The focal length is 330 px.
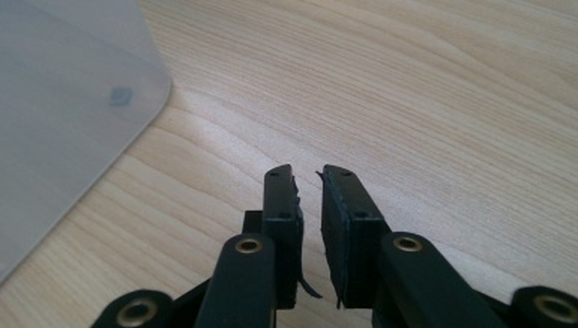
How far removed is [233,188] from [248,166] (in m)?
0.012

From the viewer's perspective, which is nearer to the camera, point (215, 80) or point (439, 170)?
point (439, 170)

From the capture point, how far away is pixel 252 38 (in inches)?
7.20

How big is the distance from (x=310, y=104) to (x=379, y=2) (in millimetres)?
86

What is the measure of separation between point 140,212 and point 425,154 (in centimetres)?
12.5

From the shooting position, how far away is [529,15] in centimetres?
18.3

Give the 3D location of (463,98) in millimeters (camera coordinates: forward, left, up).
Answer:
(158, -83, 31)

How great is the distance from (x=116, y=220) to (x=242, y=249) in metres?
0.088

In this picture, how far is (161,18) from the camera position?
0.195 m

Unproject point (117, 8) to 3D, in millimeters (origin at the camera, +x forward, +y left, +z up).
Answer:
(199, 106, 96)

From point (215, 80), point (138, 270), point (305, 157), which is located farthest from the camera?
point (215, 80)

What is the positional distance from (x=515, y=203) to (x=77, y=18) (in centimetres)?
25.2

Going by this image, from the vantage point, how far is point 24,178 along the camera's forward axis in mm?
143

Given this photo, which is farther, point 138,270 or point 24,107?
point 24,107

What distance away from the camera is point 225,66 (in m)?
0.173

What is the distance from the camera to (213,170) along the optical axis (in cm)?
14.3

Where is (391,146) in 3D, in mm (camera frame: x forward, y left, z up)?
(146, -45, 8)

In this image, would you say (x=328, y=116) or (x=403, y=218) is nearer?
(x=403, y=218)

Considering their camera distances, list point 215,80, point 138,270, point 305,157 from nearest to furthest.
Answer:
point 138,270 < point 305,157 < point 215,80

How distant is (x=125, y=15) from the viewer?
0.195 meters

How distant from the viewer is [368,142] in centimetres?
14.8

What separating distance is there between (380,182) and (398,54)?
76 mm

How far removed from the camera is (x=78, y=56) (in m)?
0.179
